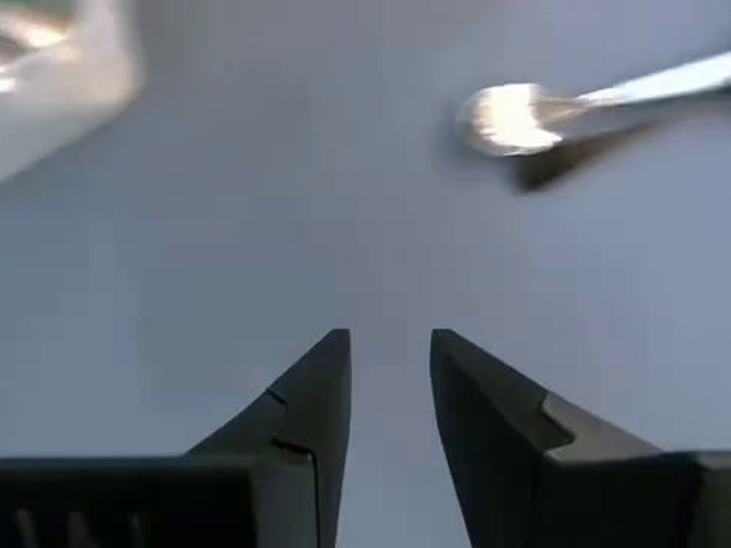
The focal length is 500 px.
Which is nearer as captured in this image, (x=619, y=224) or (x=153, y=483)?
(x=153, y=483)

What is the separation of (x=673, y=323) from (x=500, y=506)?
19.2cm

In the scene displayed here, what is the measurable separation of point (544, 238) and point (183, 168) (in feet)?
0.505

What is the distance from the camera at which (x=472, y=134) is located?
210 millimetres

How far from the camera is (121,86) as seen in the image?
0.190 metres

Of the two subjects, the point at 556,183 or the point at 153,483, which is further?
the point at 556,183

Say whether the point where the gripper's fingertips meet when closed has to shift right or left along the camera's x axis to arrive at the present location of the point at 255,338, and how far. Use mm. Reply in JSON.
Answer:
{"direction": "left", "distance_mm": 53}

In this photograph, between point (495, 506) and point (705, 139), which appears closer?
point (495, 506)

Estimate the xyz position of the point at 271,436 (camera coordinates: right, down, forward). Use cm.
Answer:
(-1.2, 2.0, 6.1)

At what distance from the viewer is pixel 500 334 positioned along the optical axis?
0.213 m

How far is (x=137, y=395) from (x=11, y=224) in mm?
81

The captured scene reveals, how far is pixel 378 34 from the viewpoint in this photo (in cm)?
20.8

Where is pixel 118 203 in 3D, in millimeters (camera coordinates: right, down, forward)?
(-97, -28, 192)

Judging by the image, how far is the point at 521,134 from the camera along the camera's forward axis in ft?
0.680

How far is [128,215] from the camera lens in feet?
0.631

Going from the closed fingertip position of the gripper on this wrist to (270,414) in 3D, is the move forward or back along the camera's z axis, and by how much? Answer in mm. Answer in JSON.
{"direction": "back", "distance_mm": 42}

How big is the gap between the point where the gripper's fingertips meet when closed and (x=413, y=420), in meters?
0.107

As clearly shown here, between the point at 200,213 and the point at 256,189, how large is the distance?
0.080 feet

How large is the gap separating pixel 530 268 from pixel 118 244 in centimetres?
17.0

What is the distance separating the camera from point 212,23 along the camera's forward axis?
0.198 m

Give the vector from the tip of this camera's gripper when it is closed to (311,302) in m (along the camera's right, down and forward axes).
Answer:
(-0.031, -0.007, 0.093)

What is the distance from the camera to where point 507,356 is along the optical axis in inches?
8.39

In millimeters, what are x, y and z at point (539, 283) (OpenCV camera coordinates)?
(75, 4, 215)

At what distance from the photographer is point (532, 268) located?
0.215m

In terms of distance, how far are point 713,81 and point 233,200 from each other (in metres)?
0.214

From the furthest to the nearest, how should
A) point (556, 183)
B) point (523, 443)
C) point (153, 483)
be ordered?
point (556, 183), point (523, 443), point (153, 483)

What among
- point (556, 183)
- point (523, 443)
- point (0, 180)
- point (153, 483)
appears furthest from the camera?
point (556, 183)
